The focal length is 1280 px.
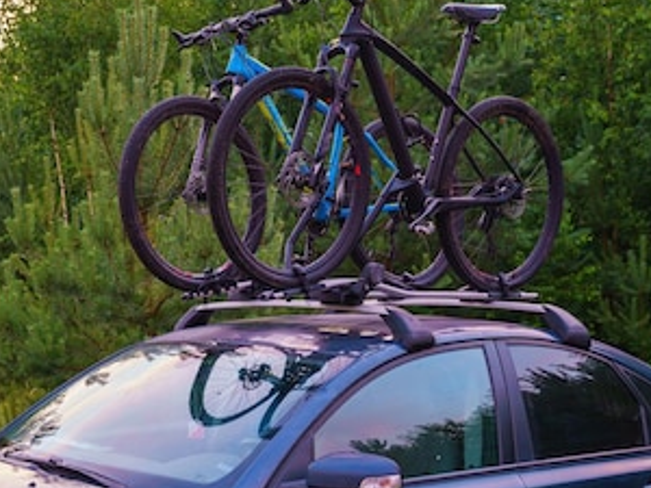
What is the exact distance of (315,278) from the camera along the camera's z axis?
4.99 meters

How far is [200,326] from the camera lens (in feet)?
17.2

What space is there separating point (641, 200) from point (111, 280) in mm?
7084

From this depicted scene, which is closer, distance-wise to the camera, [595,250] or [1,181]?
[595,250]

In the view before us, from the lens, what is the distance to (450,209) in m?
5.69

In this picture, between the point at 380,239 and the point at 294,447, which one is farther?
the point at 380,239

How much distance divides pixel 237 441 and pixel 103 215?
6184 mm

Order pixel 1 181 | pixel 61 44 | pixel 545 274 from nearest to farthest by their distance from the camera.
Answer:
1. pixel 545 274
2. pixel 1 181
3. pixel 61 44

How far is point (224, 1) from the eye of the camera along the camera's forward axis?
33007 millimetres

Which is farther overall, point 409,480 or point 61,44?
point 61,44

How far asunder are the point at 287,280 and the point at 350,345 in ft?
1.98

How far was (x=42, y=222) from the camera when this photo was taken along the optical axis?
11.3 m

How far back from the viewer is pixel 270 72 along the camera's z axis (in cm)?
495

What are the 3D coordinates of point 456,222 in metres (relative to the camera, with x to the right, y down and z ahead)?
(0.59, -0.10, 5.85)

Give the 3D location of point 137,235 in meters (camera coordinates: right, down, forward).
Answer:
(-0.73, -0.03, 4.95)

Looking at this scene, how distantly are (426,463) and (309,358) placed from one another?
0.51 meters

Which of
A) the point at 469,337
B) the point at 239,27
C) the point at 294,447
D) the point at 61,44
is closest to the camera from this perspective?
the point at 294,447

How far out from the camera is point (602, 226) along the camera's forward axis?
1460 cm

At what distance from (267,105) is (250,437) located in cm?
186

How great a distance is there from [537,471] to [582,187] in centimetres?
1036

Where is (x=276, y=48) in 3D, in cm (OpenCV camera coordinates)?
(-55, -219, 1439)

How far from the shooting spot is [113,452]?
418 centimetres

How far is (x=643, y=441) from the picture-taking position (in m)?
5.08
